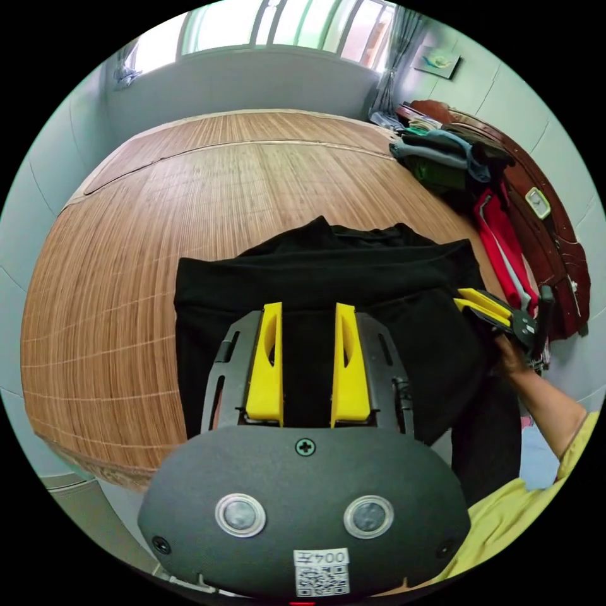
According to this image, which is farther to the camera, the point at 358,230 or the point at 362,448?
the point at 358,230

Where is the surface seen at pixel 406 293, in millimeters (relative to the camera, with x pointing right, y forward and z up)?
(166, 263, 24)

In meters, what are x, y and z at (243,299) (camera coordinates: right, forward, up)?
(-0.072, 0.203, 0.011)

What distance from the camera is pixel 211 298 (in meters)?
0.19

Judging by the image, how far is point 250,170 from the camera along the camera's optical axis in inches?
14.09

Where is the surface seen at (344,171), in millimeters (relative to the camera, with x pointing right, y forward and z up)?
(118, 434, 410)

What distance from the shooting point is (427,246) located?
33.1 centimetres

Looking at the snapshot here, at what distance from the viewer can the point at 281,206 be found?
1.052ft

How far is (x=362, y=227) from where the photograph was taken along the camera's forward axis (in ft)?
1.12

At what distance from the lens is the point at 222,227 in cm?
27.8

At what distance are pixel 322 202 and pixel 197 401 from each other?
1.345 ft

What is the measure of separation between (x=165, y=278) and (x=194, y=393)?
18.5 centimetres

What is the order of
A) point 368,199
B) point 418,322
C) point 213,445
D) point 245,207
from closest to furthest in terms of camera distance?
point 213,445 → point 418,322 → point 245,207 → point 368,199

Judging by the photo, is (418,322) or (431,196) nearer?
(418,322)

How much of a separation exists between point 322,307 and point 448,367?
227mm

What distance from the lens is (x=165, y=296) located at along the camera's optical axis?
0.22m

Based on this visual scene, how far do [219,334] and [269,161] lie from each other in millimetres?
481

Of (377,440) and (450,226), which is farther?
(450,226)

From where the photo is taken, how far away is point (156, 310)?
0.21m

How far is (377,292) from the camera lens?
0.25 meters

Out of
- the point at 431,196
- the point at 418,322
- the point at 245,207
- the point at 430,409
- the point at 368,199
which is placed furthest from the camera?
the point at 431,196

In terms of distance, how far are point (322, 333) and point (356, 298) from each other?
74 millimetres

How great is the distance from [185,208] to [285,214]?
21.0 centimetres
